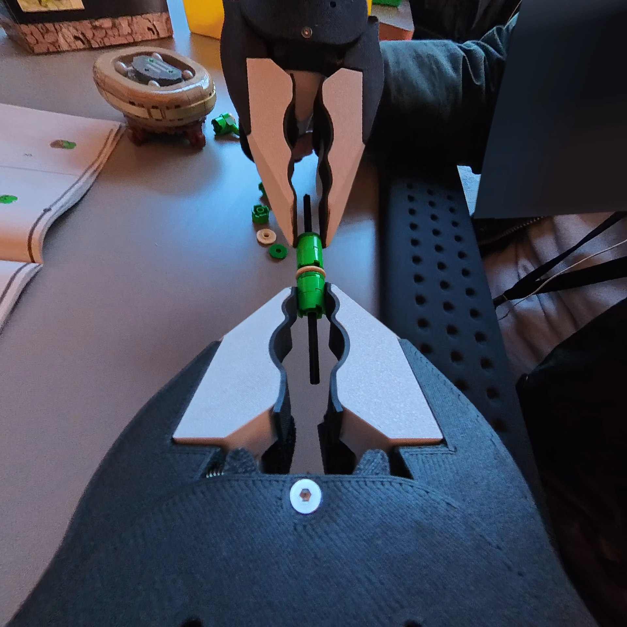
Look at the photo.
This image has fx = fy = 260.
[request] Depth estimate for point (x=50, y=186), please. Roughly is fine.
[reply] 9 inches
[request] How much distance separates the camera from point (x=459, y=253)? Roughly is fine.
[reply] 10 inches
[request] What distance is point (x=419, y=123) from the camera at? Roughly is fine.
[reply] 11 inches
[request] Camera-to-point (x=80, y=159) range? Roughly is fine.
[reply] 10 inches
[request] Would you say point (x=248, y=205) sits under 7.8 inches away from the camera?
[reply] no
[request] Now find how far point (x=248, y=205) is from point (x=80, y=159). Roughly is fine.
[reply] 6 inches
